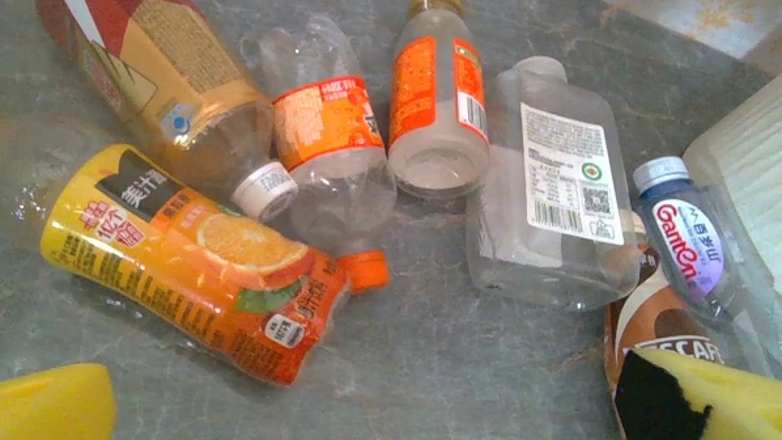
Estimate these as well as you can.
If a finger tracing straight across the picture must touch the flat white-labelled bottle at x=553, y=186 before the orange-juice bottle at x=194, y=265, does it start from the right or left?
Right
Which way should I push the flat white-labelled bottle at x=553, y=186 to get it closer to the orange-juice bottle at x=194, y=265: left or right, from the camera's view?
Left
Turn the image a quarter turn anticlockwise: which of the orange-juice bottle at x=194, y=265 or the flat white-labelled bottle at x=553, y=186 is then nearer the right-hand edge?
The orange-juice bottle
